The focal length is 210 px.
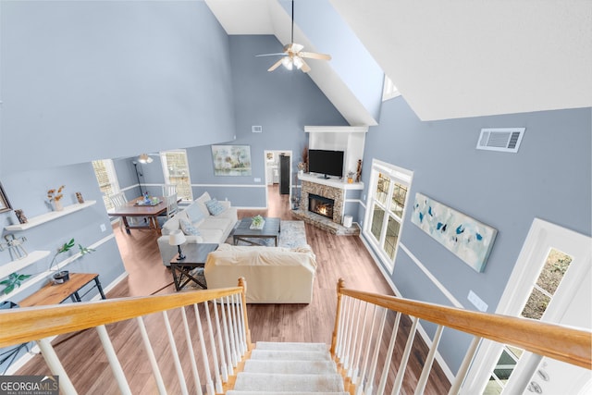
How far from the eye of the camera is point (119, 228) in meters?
5.84

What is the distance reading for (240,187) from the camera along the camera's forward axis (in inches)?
283

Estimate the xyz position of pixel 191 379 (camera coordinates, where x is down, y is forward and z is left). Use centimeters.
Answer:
(200, 230, 115)

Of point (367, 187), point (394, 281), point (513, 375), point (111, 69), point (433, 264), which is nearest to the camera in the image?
point (513, 375)

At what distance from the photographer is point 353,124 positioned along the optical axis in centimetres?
618

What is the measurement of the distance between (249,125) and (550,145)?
6.36 metres

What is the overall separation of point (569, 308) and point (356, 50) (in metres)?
4.58

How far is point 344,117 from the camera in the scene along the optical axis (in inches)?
252

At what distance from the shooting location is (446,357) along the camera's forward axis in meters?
2.43

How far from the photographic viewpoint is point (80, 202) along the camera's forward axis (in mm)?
3348

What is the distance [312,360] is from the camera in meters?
2.17

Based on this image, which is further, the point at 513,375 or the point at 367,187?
the point at 367,187

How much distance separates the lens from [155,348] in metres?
2.62

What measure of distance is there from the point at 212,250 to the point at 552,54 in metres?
4.39

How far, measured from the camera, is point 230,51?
5.99m

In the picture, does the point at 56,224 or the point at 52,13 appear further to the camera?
the point at 56,224

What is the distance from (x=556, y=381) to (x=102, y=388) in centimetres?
403

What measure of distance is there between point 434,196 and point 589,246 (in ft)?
4.74

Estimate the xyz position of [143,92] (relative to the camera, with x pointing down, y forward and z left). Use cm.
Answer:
(-137, 273, 198)

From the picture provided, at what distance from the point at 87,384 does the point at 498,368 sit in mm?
4251

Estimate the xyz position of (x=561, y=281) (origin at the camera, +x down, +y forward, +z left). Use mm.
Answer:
(607, 1514, -1912)

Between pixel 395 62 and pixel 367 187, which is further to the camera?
pixel 367 187

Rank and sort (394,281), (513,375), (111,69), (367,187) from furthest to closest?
1. (367,187)
2. (394,281)
3. (111,69)
4. (513,375)
